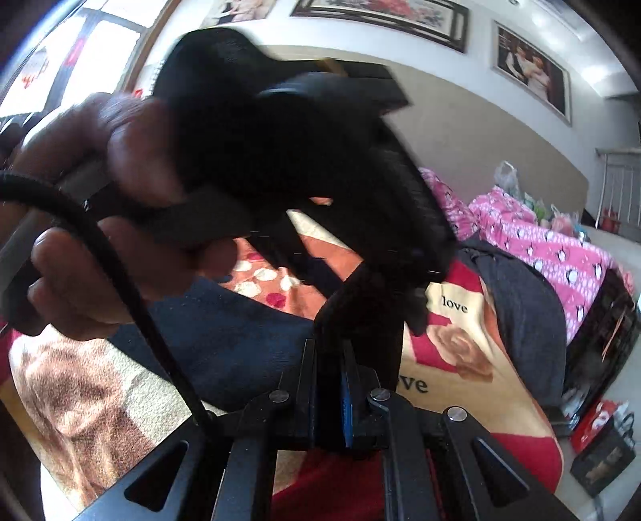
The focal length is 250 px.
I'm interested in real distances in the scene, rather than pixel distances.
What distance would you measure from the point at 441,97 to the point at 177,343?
5.912ft

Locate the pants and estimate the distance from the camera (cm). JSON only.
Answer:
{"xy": [240, 341], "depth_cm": 17.2}

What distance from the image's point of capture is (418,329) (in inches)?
5.08

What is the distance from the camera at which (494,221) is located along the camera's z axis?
3.357 ft

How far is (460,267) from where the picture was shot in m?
0.470

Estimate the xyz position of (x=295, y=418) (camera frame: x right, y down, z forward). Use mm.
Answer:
(-9, 44, 72)

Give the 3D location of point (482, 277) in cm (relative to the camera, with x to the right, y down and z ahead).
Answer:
(46.1, -2.1, 60.5)

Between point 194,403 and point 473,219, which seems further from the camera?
point 473,219

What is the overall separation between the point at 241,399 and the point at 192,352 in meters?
0.053

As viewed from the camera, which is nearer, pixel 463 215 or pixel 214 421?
pixel 214 421

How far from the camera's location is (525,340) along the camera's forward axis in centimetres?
43.3

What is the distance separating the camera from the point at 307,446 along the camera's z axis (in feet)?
0.213

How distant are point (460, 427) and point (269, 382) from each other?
4.58 inches

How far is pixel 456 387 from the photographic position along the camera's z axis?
19.8cm

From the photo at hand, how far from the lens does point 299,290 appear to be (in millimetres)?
304

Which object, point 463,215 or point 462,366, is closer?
point 462,366

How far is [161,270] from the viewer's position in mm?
63

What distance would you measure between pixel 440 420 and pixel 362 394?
0.099 ft
